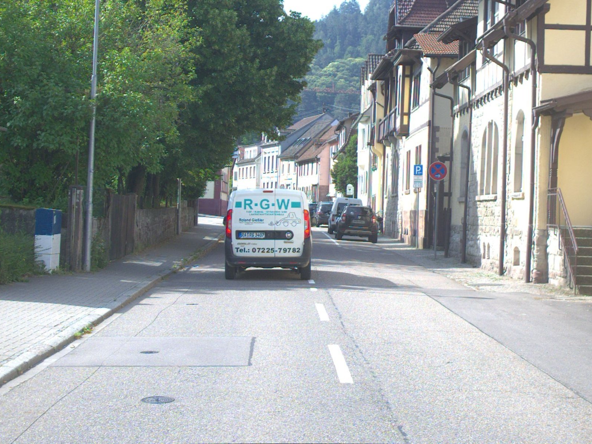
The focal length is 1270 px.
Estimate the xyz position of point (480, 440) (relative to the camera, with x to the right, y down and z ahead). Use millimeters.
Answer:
(1225, 1443, 8454)

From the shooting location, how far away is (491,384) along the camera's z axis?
1124 centimetres

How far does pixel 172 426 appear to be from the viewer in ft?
29.0

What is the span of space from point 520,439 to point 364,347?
517 centimetres

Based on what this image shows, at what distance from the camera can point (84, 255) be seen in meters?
24.4

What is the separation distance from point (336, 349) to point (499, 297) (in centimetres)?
979

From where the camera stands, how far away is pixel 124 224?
2852 cm

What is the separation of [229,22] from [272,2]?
387 centimetres

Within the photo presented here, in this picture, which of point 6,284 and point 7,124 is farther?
point 7,124

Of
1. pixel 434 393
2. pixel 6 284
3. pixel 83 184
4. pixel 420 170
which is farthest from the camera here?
pixel 420 170

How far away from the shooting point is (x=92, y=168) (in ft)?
85.4

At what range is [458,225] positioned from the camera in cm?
4686

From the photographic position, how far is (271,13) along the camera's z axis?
4098 centimetres

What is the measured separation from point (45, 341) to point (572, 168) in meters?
16.2

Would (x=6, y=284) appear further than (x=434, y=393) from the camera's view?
Yes

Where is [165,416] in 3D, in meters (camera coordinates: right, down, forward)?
(-0.95, 1.42, 9.28)

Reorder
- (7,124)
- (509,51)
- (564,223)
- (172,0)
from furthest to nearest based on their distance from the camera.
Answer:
(172,0), (509,51), (564,223), (7,124)

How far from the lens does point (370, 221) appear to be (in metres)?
56.1

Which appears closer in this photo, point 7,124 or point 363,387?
point 363,387

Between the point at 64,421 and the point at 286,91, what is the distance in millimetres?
32202

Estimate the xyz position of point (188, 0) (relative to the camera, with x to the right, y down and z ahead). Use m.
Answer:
(-3.02, -6.20, 35.66)

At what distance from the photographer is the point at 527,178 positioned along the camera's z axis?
29692mm

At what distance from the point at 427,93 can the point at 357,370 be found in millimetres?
43562
